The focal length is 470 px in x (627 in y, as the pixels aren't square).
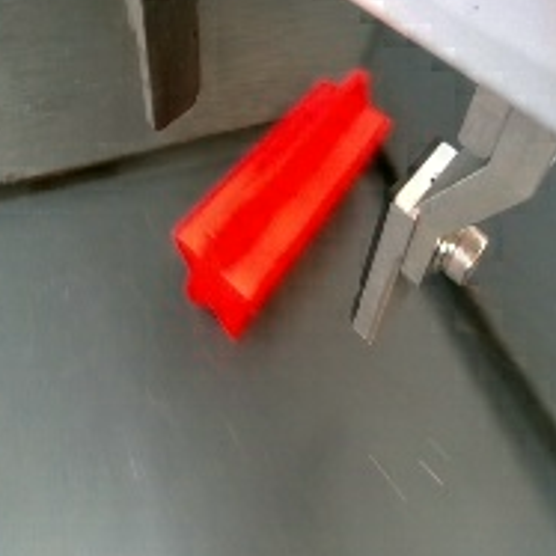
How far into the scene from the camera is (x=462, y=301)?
0.19m

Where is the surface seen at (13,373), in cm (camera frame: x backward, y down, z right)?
(-14.8, 2.4, -8.9)

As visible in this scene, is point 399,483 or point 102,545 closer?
point 102,545

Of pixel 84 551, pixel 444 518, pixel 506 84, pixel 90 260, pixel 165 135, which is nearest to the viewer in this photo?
pixel 506 84

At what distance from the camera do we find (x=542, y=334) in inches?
6.54

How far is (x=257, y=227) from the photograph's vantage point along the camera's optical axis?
166mm

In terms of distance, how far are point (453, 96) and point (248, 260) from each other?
10.9 centimetres

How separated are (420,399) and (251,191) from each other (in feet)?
0.27

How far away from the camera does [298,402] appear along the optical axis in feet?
0.52

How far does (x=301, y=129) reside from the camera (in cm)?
18.7

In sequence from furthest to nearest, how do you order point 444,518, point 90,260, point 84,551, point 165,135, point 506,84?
1. point 165,135
2. point 90,260
3. point 444,518
4. point 84,551
5. point 506,84

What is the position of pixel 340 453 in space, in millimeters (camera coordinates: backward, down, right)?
(-153, 43, 20)

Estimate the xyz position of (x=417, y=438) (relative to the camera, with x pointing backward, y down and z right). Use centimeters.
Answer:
(-16.0, 4.1, 4.7)

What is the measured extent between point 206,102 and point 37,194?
79mm

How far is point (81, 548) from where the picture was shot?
0.412 feet

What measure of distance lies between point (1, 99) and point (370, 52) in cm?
16.8

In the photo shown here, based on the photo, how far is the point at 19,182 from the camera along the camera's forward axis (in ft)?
0.60

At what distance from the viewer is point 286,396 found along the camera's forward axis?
0.16 metres

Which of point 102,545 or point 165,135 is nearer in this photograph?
point 102,545

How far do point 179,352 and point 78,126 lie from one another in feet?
0.28

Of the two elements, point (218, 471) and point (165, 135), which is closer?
point (218, 471)

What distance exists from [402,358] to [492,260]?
43 millimetres

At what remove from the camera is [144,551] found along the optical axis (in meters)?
0.13
